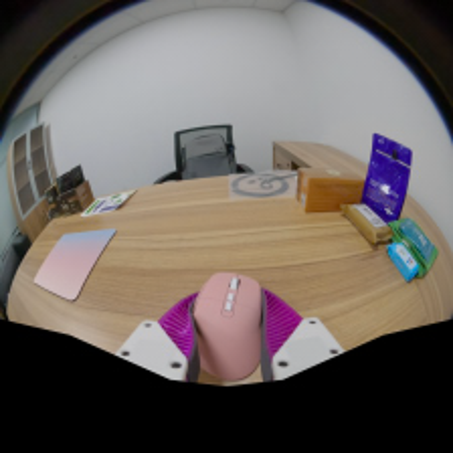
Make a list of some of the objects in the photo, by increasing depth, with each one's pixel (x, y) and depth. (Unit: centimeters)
1. brown snack package: [367, 223], 24.1 cm
2. brown snack package: [318, 189], 30.7 cm
3. white green paper leaflet: [108, 203], 50.2 cm
4. black office chair: [201, 152], 105.5 cm

